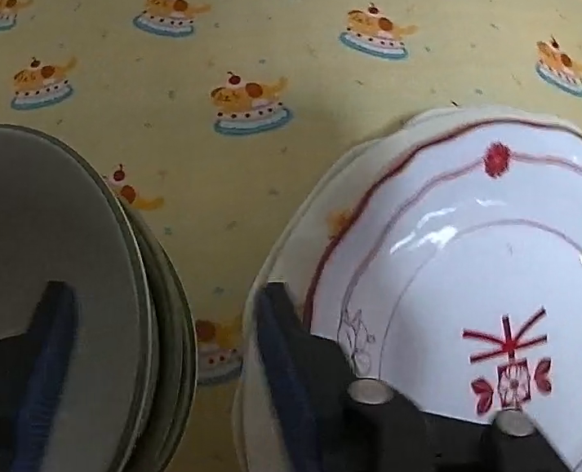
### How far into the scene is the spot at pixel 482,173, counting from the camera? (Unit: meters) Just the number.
0.181

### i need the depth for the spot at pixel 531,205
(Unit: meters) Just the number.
0.188

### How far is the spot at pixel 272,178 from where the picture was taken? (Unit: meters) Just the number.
0.228

